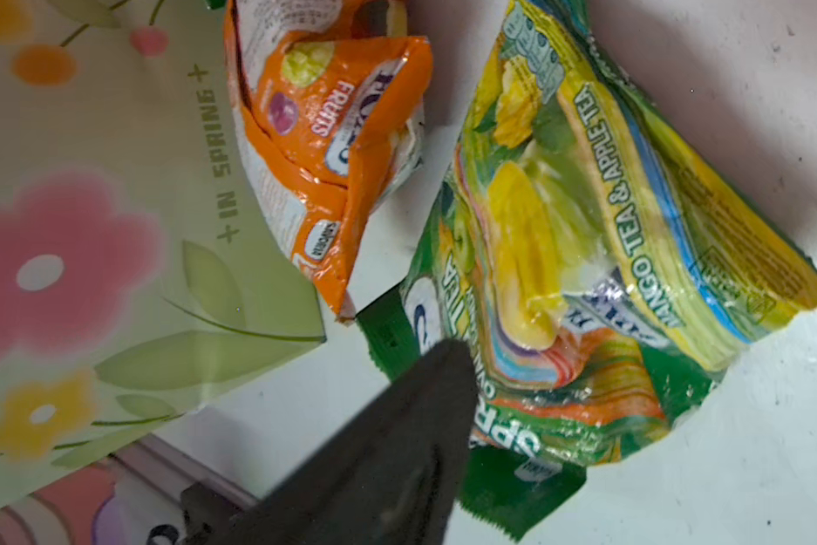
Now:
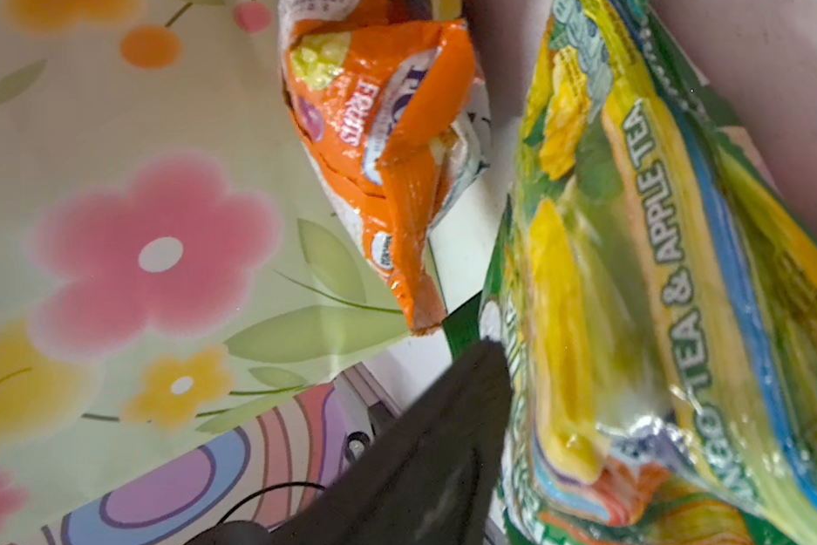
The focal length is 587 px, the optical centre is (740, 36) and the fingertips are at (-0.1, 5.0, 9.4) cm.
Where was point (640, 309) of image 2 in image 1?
[593, 211]
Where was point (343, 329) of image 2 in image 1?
[218, 356]
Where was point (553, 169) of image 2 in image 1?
[510, 141]
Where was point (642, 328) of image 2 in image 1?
[594, 222]
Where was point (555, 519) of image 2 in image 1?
[507, 399]
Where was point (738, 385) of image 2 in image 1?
[661, 241]
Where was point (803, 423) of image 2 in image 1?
[700, 253]
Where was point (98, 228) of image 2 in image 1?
out of view
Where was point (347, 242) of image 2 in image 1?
[241, 259]
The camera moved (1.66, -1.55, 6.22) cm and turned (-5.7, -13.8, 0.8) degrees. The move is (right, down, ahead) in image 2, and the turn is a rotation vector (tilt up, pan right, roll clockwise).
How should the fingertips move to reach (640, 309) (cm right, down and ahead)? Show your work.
Match in image 1: (593, 211)
Lens distortion: small
Corrected for the turn = (593, 211) rotated by (5.7, 13.8, -0.8) degrees = (741, 146)
Parallax in y = 146 - 309 = -163 px
Pixels from centre = 146 - 36 = 110 px
Depth = (focal length * move down - pixels from centre * move ahead) / parallax = (587 * (-1.55) - 110 * 6.22) / (-163) = (-909.85 - 684.2) / (-163) = -1594.05 / (-163) = 9.8 cm
Right of the camera ~ -1.6 cm
Down from the camera ~ 4.3 cm
Offset = (right, down, depth) - fingertips = (-1.6, 4.3, 9.8) - (-0.1, 5.0, 9.4) = (-1.5, -0.7, 0.4) cm
Would the fingertips close on that exact spot? maybe
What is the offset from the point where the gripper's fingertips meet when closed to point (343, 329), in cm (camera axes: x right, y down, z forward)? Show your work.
Match in image 1: (218, 356)
Lens distortion: small
Corrected for the turn = (218, 356) rotated by (5.7, 13.8, -0.8) degrees = (448, 248)
Parallax in x = 448 - 343 = 105 px
Pixels from centre = 448 - 740 = -292 px
Depth = (focal length * move right - pixels from centre * move ahead) / parallax = (587 * 1.66 - (-292) * 6.22) / 105 = (974.42 - (-1816.24)) / 105 = 2790.66 / 105 = 26.6 cm
Right of the camera ~ -17.9 cm
Down from the camera ~ 12.4 cm
Offset = (right, down, depth) - fingertips = (-17.9, 12.4, 26.6) - (-0.1, 5.0, 9.4) = (-17.8, 7.4, 17.2) cm
Would the fingertips close on that exact spot? no
